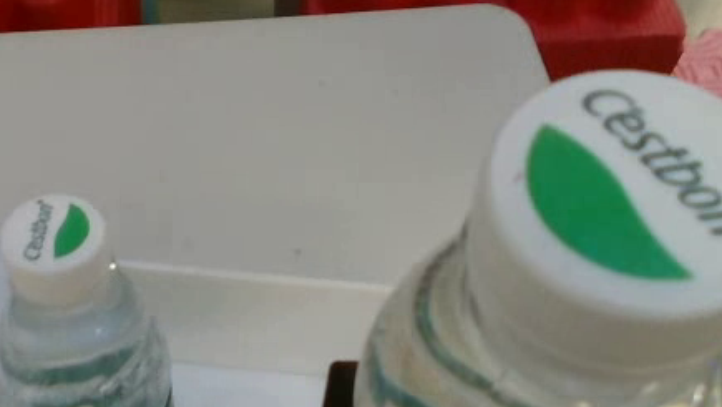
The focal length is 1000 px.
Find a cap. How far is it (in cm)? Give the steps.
Pixel: (52, 240)
Edge pixels: (43, 196), (69, 304)
Size in pixels = sqrt((69 - 43)^2 + (304 - 196)^2) = 111 px
True size: about 3.4 cm
Distance = focal length * true size / size in pixels = 1000 * 3.4 / 111 = 30.6 cm
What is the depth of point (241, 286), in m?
0.446
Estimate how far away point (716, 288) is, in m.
0.108
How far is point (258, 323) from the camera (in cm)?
46.8
